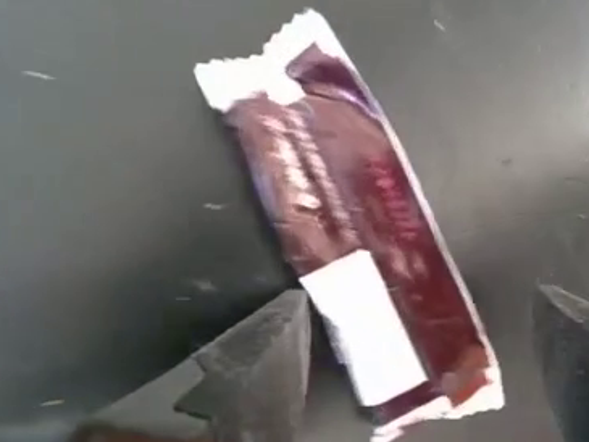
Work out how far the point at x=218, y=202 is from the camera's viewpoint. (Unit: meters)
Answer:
0.111 meters
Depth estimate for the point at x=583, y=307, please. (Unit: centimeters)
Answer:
8.7 centimeters
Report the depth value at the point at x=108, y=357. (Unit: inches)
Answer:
4.2 inches
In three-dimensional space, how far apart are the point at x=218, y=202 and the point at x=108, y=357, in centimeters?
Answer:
3.7 centimeters
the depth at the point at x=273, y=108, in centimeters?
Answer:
10.9 centimeters
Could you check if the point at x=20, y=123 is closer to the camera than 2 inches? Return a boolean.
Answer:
false
